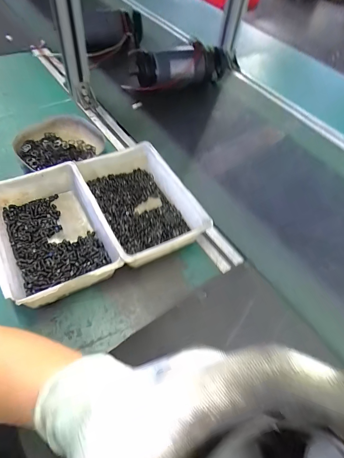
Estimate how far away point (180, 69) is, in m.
0.627
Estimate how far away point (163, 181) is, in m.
0.412
